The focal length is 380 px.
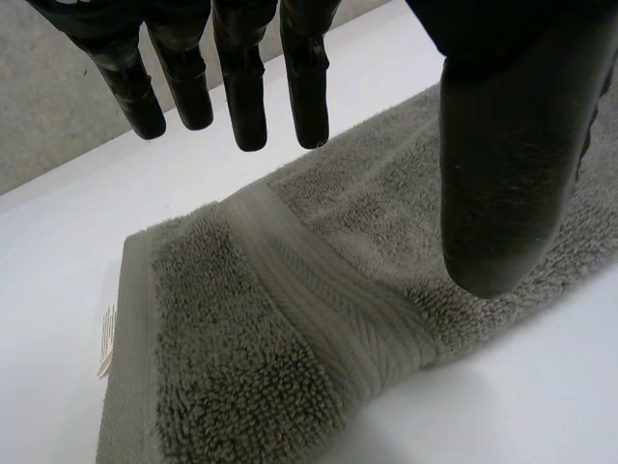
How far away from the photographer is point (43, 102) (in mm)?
553

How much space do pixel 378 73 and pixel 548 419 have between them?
1.475ft

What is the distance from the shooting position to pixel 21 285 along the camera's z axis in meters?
0.36

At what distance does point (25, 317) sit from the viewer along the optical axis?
0.33 m

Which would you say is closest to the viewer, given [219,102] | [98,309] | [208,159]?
[98,309]

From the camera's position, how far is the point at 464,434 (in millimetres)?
170

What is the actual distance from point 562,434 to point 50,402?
306mm

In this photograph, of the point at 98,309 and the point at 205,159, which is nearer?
the point at 98,309

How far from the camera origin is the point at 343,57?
593 mm

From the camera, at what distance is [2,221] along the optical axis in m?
0.48

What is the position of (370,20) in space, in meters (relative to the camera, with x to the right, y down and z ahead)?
(0.117, -0.417, 0.732)

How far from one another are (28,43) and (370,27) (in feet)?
1.78

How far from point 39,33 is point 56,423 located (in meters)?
0.53

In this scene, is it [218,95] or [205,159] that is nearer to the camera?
[205,159]

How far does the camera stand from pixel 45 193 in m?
0.52

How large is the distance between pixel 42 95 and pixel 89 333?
434 mm

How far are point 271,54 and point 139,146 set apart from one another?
319 mm

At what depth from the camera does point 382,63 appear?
526mm

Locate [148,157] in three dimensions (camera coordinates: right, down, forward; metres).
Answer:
(-0.221, -0.107, 0.517)

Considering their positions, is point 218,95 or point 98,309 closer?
point 98,309

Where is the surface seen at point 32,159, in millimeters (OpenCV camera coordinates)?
(-421, -114, 569)

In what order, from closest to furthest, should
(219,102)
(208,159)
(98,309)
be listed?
1. (98,309)
2. (208,159)
3. (219,102)

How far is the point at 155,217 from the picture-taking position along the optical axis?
15.56 inches
